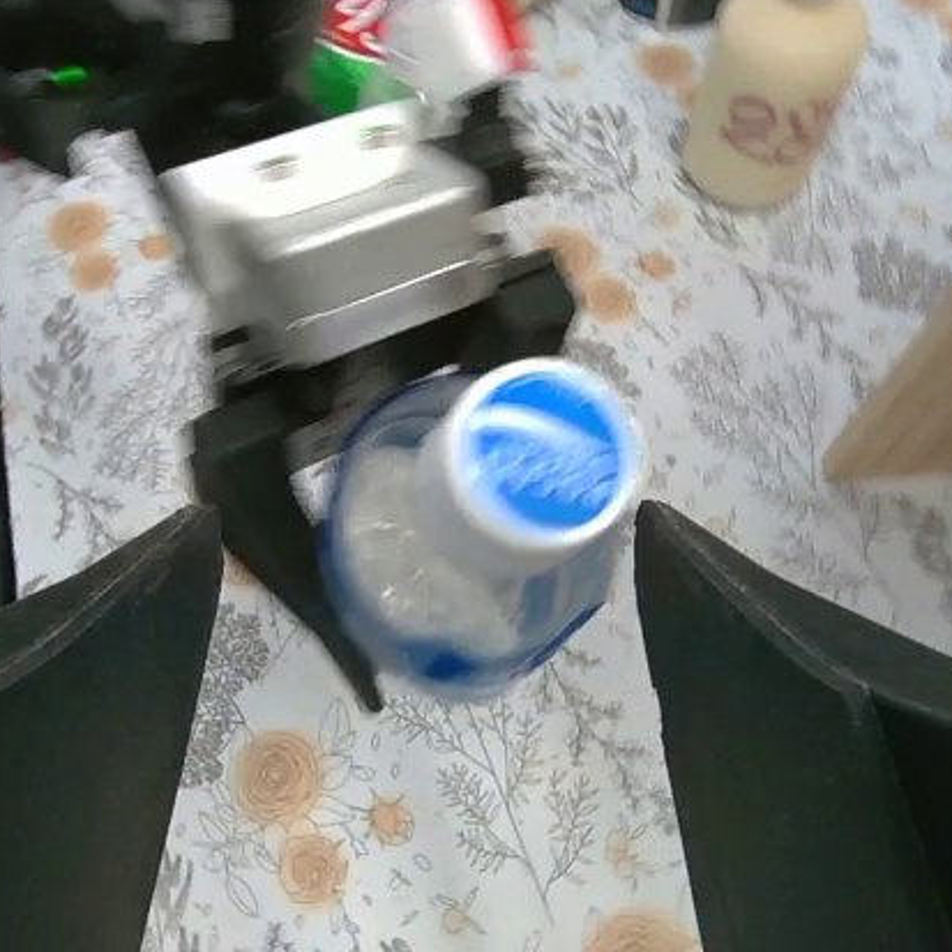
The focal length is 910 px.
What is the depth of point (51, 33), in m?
0.237
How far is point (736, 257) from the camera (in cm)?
53.6
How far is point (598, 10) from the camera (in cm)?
64.5
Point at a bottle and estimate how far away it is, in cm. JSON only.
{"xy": [789, 47], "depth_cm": 45.3}
